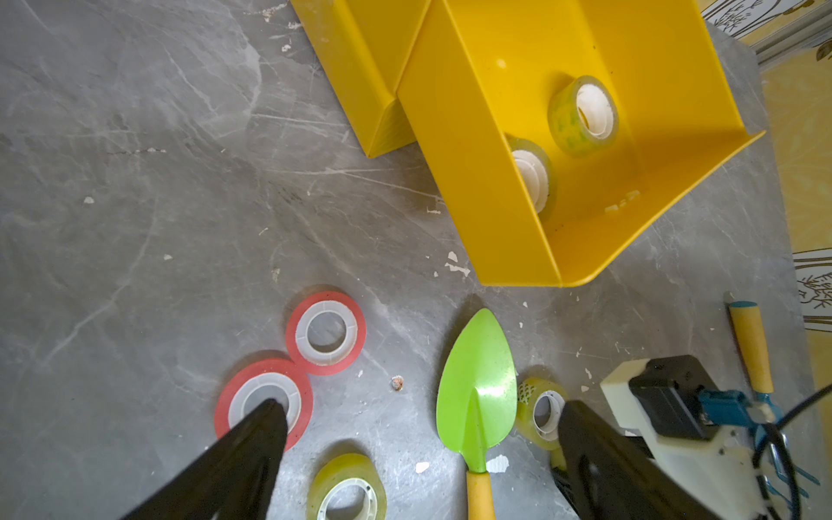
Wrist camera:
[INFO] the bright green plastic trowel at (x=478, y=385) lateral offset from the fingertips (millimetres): 49 right
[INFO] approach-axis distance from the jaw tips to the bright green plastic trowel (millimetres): 101
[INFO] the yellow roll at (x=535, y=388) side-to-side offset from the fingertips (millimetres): 96 right
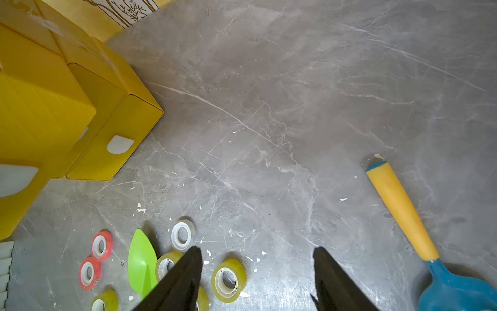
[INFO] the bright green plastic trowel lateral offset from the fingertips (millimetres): 200 left
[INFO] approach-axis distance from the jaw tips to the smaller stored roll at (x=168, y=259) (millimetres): 121
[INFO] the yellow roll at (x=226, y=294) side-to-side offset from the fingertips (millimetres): 38 left
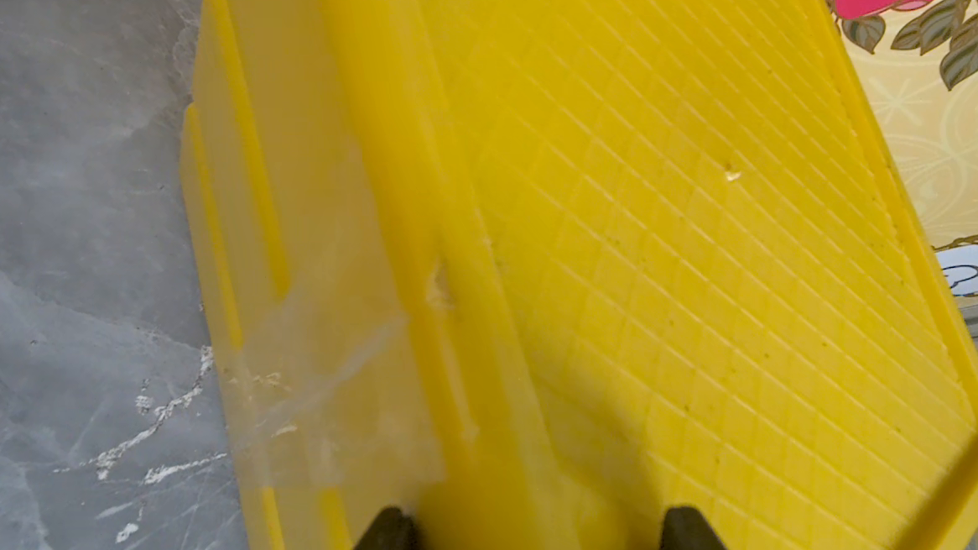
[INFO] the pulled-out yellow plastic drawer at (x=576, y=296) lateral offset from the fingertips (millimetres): 10 right
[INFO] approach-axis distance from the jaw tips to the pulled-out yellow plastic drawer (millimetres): 32
